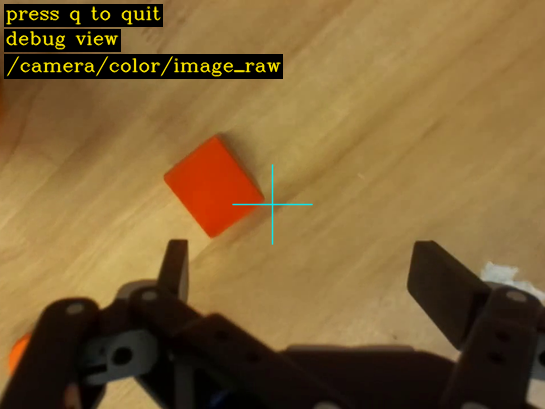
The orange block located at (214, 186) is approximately 0.028 m in width.
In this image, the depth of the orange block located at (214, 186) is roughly 0.166 m.
